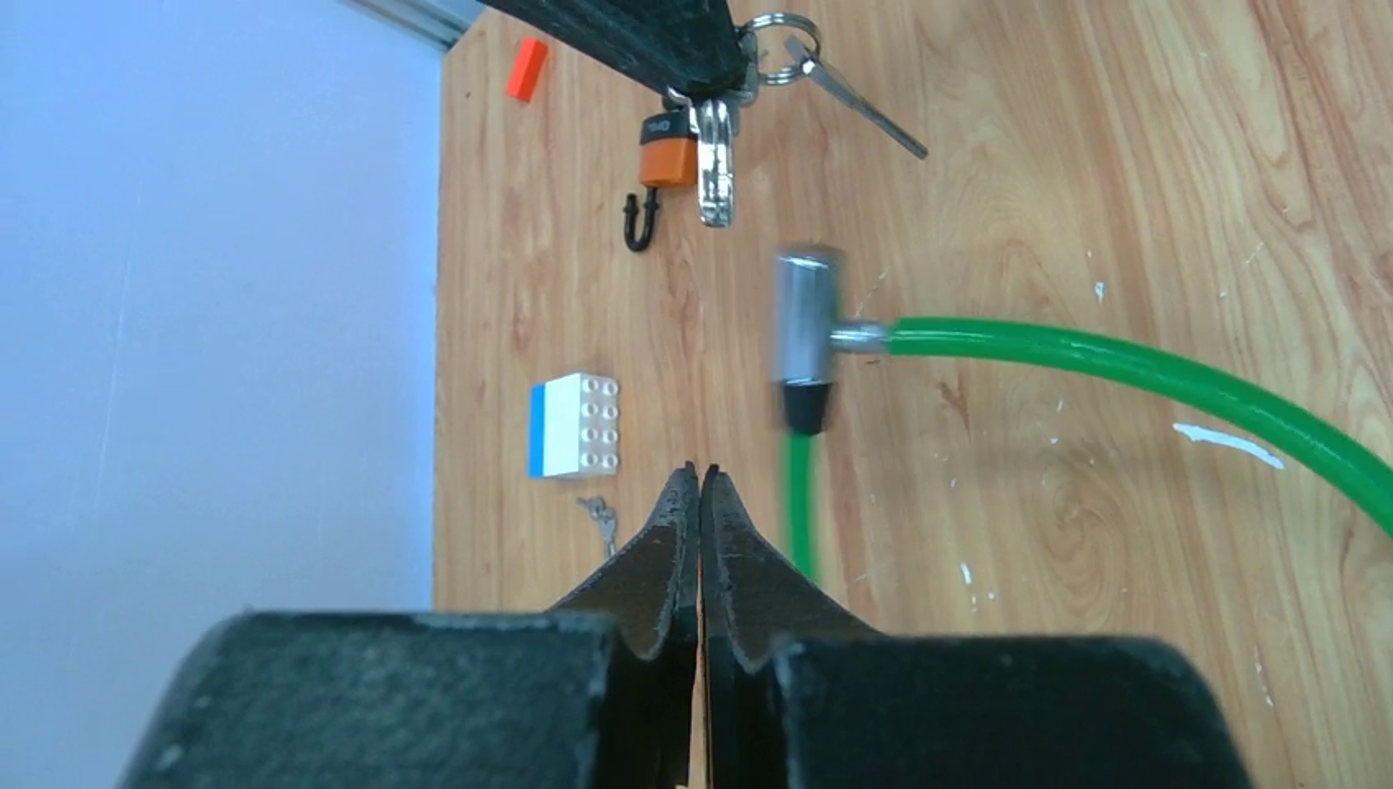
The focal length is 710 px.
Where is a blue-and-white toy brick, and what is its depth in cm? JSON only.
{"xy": [572, 442], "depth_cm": 45.4}
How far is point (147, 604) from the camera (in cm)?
50.1
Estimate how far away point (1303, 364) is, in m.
0.229
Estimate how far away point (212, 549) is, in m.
0.537
